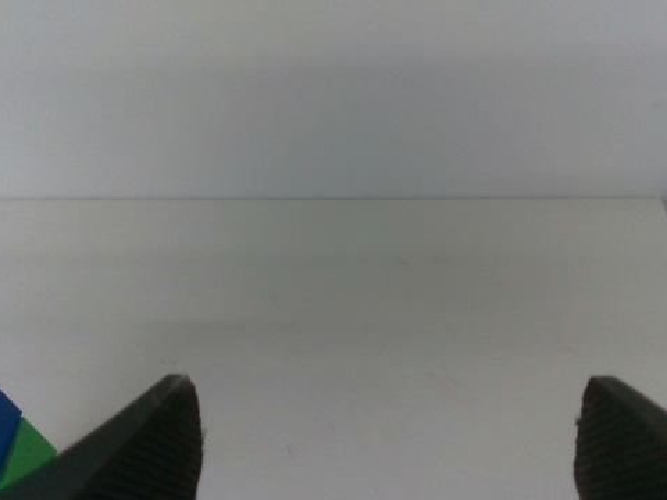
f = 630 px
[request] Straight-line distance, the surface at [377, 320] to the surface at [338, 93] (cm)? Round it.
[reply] Around 22 cm.
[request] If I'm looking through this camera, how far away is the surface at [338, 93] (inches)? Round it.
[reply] Around 23 in.
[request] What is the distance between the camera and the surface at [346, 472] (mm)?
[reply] Around 477 mm.
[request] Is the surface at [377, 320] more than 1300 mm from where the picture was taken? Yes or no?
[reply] No.
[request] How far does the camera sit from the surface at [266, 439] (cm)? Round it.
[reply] Around 50 cm.
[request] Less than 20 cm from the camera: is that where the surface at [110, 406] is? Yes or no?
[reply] No.
